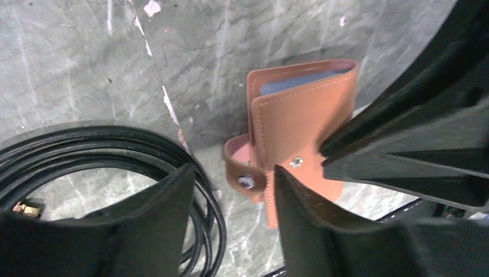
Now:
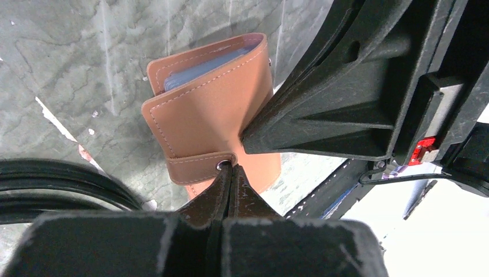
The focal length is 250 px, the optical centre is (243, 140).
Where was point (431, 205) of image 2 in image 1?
out of view
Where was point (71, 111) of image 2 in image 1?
[182, 101]
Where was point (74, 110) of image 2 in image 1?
[184, 100]
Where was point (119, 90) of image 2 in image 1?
[219, 91]
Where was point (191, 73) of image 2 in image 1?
[279, 86]
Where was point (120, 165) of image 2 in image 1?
[203, 153]
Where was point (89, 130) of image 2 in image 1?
[190, 118]
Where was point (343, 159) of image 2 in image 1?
[406, 201]
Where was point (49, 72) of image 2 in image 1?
[177, 68]
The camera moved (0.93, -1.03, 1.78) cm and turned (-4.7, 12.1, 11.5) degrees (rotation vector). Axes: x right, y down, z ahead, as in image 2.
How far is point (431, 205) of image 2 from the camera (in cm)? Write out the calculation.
Match in image 1: out of view, so can't triangulate
Depth: about 84.2 cm
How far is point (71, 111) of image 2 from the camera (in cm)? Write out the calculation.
Match in image 1: (182, 101)
Lens distortion: small
Corrected for the turn = (182, 101) rotated by (4.7, -12.1, -11.5) degrees = (111, 96)
Shift in x = 111 - 71 = 40 px
Pixels from centre = 111 - 243 = -132 px
Depth = (focal length * move right - pixels from centre * move ahead) / shift = (250 * 0.93 - (-132) * 1.78) / 40 = (232.5 - (-234.96)) / 40 = 467.46 / 40 = 11.7 cm
